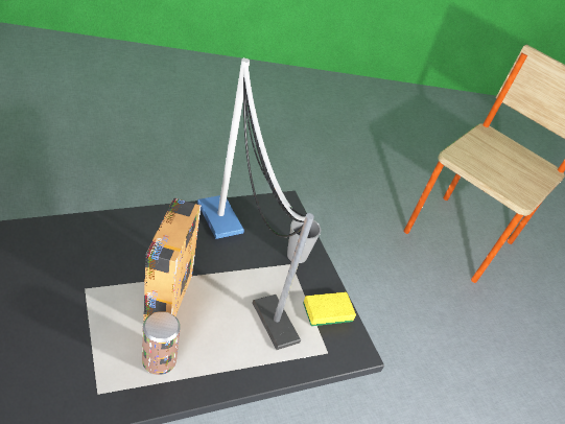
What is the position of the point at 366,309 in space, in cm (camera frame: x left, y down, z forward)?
(-34.4, 40.2, 237.1)

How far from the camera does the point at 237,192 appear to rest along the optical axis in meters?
2.723

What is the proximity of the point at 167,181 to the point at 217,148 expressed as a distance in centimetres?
35.9

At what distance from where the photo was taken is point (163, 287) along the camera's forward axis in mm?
1066

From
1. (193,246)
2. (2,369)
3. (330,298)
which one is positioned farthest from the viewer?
(330,298)

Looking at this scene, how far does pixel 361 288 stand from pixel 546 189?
0.864 metres

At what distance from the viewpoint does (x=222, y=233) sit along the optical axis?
1362 mm

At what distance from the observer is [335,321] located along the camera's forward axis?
1.247 meters

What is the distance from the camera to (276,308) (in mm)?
1235

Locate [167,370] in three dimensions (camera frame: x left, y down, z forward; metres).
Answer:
(0.218, 0.300, 1.082)

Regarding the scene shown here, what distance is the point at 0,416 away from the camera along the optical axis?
97.6 centimetres

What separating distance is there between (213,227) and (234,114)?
29.6 centimetres

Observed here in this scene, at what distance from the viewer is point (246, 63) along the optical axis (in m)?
1.121

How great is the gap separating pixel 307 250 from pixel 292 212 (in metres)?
0.289

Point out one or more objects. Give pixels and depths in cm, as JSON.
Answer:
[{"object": "box", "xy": [171, 258], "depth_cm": 101.5}, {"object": "can", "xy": [160, 343], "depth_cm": 100.7}, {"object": "sponge", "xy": [329, 308], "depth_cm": 125.0}]

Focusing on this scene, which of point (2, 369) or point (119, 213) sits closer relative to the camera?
point (2, 369)

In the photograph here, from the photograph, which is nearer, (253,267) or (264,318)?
(264,318)

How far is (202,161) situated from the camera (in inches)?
111.54
